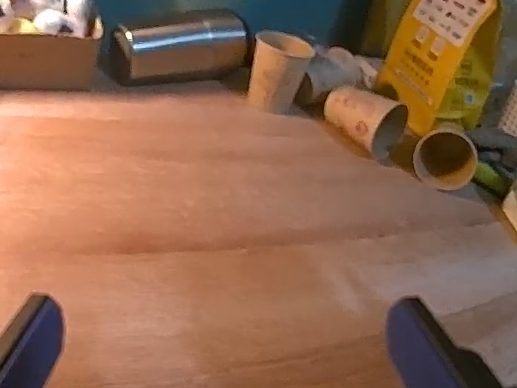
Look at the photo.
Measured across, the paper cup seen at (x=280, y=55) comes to 6 centimeters.
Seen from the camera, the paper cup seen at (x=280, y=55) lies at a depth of 50 centimeters.
